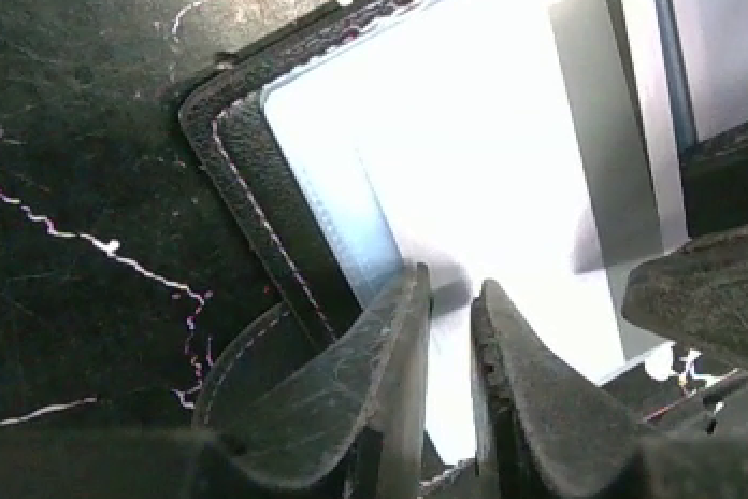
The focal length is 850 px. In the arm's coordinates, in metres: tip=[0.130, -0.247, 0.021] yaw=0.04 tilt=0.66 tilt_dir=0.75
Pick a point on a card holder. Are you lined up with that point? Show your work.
Card holder: pixel (428, 151)
Where the gripper would land if lowered straight down: (437, 287)
Error right in the image ≈ -0.002 m
Error up in the image ≈ 0.027 m
Image right, in the arm's axes = (cos(yaw), sin(yaw)) = (cos(0.04), sin(0.04)) = (0.999, 0.040)
Image up, in the arm's axes = (-sin(yaw), cos(yaw)) = (-0.040, 0.999)
Move = error right × image right + error up × image up = -0.002 × (0.999, 0.040) + 0.027 × (-0.040, 0.999) = (-0.003, 0.027) m
Goal = tip + move = (0.130, -0.247) + (-0.003, 0.027) = (0.127, -0.220) m
Length of the move = √((-0.003)² + 0.027²) = 0.027 m
Lined up (within 0.02 m)? 0.027 ≥ 0.02, so no
